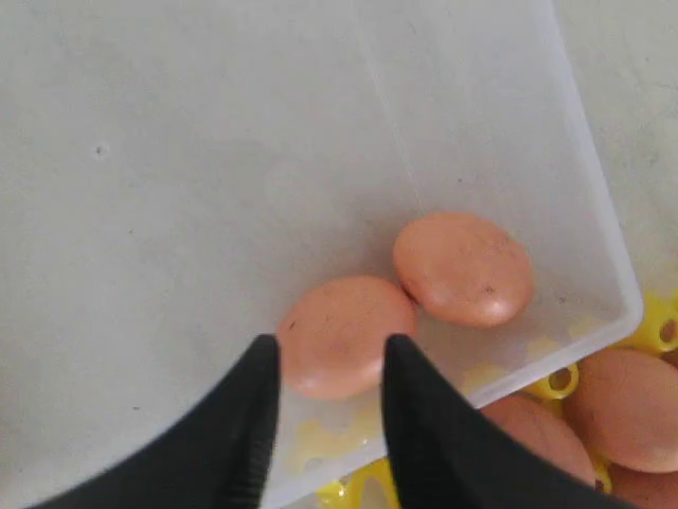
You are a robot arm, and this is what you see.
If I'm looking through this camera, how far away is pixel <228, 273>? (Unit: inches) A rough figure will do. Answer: 9 inches
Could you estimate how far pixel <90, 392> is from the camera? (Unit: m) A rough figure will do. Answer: 0.21 meters
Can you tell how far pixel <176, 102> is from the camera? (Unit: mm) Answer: 209 millimeters
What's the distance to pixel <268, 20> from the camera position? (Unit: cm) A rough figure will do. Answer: 21 centimeters
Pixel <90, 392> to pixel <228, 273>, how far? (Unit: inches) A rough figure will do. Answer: 3 inches
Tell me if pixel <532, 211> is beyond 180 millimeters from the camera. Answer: Yes
